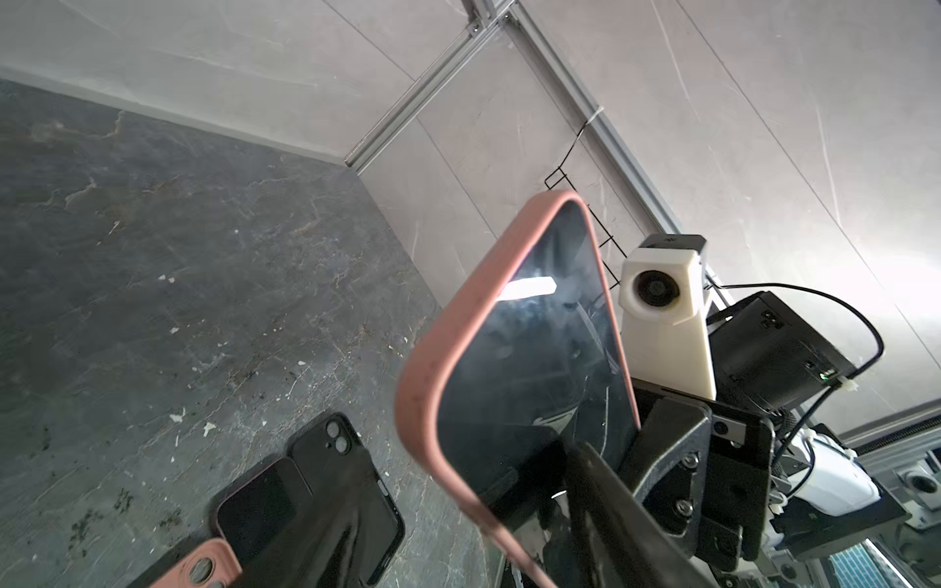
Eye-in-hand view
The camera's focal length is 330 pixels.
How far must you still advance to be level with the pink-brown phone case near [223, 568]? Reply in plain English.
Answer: Projected onto the approach axis, the distance from the fingertips to the pink-brown phone case near [223, 568] comes to 0.06 m.
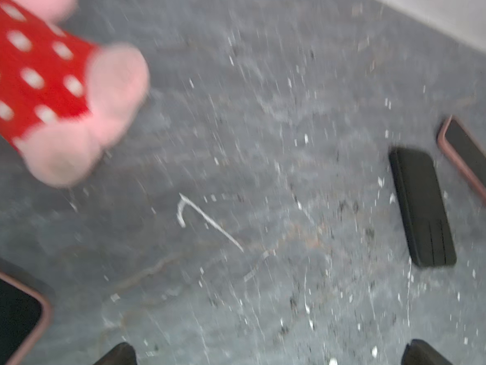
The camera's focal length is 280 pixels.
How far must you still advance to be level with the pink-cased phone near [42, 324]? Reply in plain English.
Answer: Projected onto the approach axis, the distance from the fingertips to the pink-cased phone near [42, 324] comes to 0.06 m.
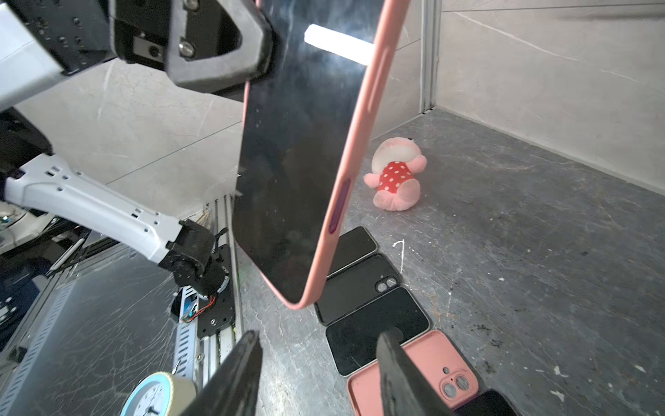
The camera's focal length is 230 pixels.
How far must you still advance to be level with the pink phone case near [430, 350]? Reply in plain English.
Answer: Projected onto the approach axis, the distance from the fingertips to the pink phone case near [430, 350] comes to 0.14 m.
